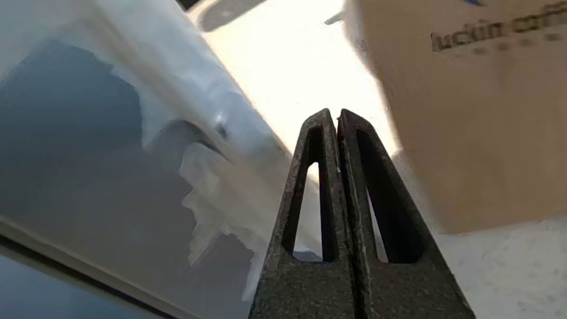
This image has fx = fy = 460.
brown paper bag (x, y) = (521, 46)
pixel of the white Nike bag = not in view
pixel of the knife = can't see any knife
